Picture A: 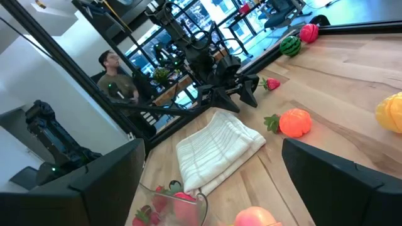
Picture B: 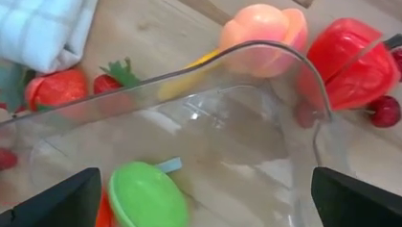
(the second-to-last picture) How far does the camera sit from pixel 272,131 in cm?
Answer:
41.1 centimetres.
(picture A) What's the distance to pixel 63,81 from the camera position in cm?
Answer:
378.2 centimetres.
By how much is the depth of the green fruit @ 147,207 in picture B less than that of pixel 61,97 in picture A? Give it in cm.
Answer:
359.7 centimetres.
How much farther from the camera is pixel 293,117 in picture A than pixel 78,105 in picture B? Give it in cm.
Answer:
10.0 centimetres.
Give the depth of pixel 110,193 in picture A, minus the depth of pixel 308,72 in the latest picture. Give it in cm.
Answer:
-13.9 centimetres.
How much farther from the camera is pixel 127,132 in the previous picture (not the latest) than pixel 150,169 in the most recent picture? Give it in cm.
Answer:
54.5 centimetres.
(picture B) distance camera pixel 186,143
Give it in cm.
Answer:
26.3 centimetres.
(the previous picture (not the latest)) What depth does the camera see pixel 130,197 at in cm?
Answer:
8.7 centimetres.
